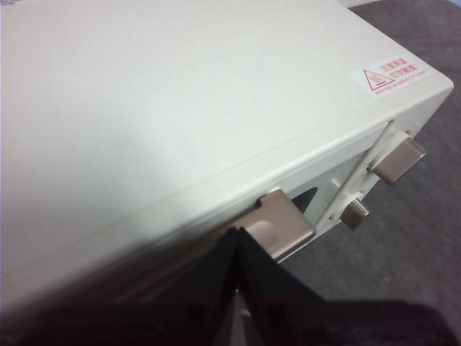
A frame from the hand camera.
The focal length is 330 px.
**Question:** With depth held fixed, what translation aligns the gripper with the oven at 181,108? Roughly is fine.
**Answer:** left 26 mm, up 47 mm

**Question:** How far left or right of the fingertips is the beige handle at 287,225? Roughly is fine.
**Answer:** right 20 mm

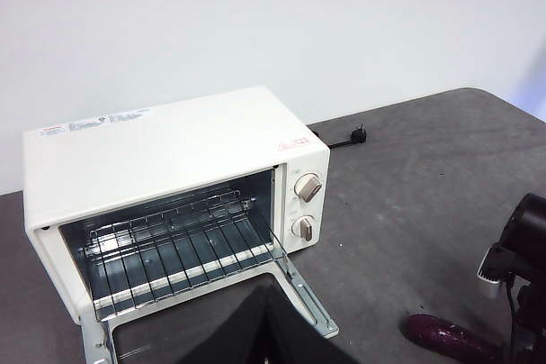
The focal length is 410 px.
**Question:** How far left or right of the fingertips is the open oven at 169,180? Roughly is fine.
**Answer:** left 110 mm

